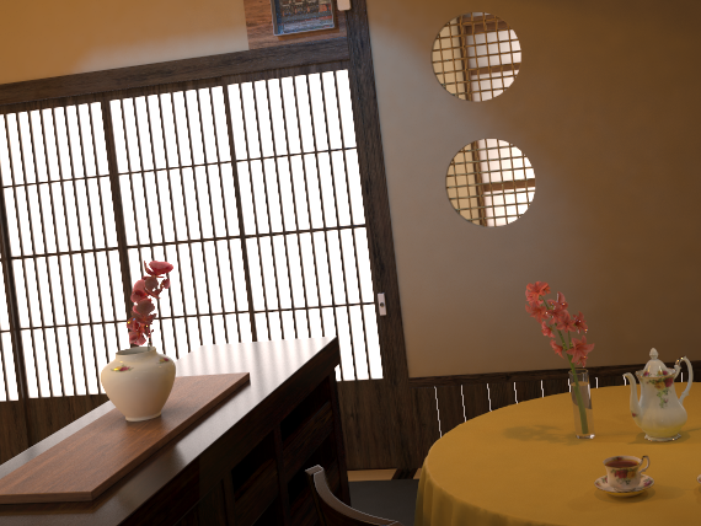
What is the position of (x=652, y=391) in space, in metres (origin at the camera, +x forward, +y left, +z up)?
(3.07, -0.84, -0.35)

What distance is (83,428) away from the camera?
2751mm

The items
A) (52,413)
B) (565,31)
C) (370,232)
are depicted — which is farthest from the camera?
(52,413)

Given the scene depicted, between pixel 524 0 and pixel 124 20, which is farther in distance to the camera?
pixel 124 20

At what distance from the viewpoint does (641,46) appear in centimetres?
486

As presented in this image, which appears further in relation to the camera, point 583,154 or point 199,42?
point 199,42

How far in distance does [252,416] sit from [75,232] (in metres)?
5.44

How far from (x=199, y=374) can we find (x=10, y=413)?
2.91 meters

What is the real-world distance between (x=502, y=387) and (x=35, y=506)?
10.8ft

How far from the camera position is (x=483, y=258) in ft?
16.9

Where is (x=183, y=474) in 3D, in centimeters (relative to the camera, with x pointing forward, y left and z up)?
(238, 36, -45)

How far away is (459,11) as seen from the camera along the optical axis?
5023 millimetres

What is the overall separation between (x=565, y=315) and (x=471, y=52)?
1310 cm

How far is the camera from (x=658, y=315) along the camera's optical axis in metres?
5.02

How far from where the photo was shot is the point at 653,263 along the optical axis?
4989mm

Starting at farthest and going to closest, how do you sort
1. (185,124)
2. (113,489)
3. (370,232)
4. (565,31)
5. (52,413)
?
(185,124) > (52,413) > (370,232) > (565,31) > (113,489)

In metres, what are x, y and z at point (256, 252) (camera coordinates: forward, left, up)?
(7.38, 0.64, 0.07)

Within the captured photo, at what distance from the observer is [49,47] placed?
552cm

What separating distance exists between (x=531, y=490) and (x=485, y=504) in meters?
0.14

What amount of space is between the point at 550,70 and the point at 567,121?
245 mm

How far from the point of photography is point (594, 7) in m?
4.88

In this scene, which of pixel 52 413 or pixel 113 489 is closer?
pixel 113 489

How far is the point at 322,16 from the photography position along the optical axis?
5157 mm
